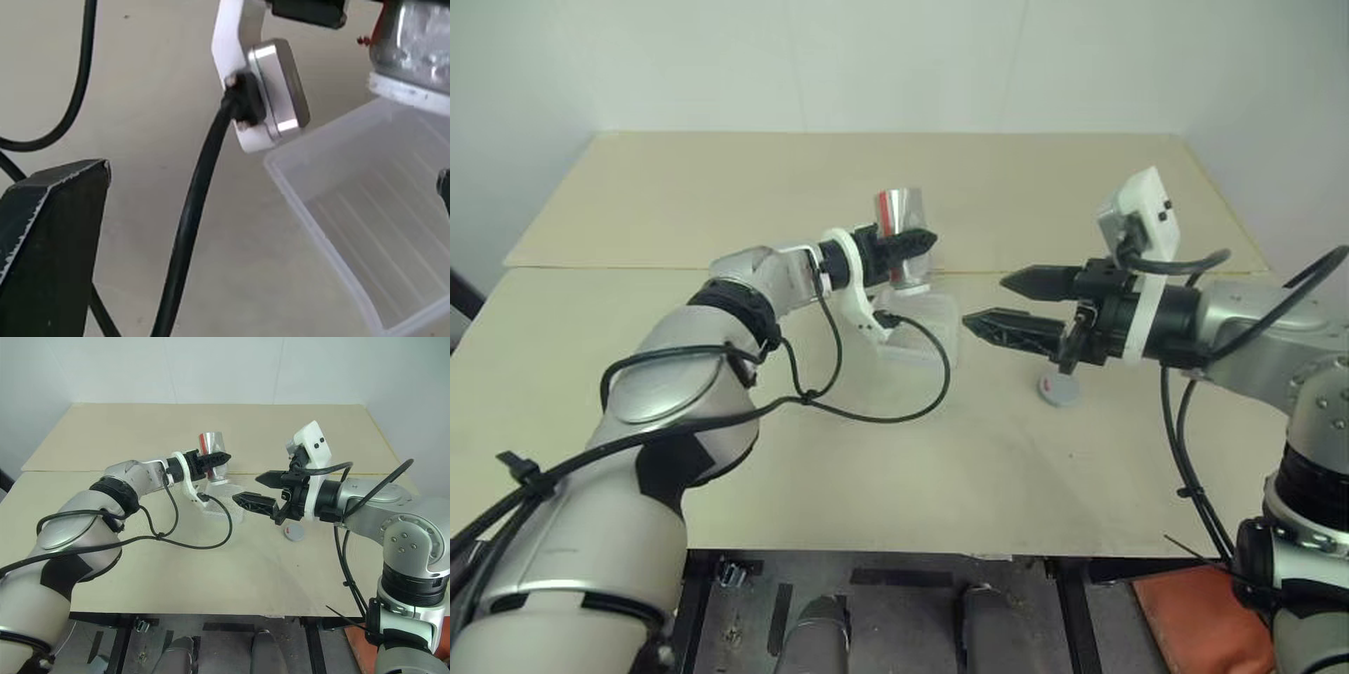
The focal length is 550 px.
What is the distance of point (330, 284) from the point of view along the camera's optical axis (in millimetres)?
276

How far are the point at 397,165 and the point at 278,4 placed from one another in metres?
0.14

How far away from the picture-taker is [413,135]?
1.032ft

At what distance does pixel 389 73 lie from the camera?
21.1 cm

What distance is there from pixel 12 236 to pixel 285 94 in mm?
148

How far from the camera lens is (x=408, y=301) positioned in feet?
0.85

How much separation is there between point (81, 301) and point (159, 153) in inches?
10.40

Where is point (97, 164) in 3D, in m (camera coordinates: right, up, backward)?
(-0.023, 0.001, -0.100)

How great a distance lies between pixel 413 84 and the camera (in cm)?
20.8

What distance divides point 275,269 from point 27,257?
0.23 metres

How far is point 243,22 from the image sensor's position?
206 mm

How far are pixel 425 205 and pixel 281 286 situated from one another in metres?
0.09

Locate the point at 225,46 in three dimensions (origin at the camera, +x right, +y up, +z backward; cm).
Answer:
(0.0, 4.6, -20.5)

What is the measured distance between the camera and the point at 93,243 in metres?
0.10

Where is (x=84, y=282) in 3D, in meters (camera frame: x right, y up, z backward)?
(-0.022, -0.018, -0.088)

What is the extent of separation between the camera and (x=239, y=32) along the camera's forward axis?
20.4cm

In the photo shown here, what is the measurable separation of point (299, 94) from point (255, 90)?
0.02m

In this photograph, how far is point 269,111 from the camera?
208mm

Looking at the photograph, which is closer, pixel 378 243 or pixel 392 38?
pixel 392 38

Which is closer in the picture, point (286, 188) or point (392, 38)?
point (392, 38)
